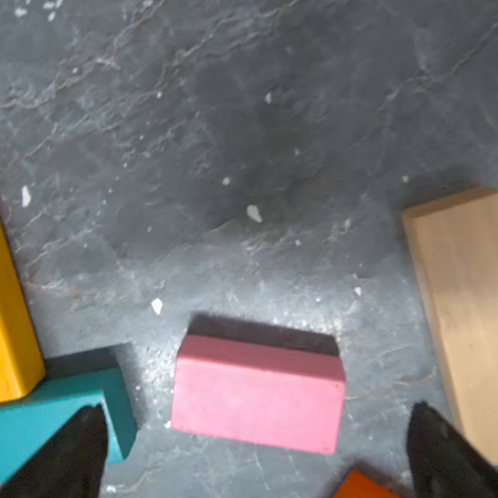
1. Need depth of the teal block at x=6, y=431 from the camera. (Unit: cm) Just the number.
14.5
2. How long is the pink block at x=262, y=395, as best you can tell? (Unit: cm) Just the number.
6.0
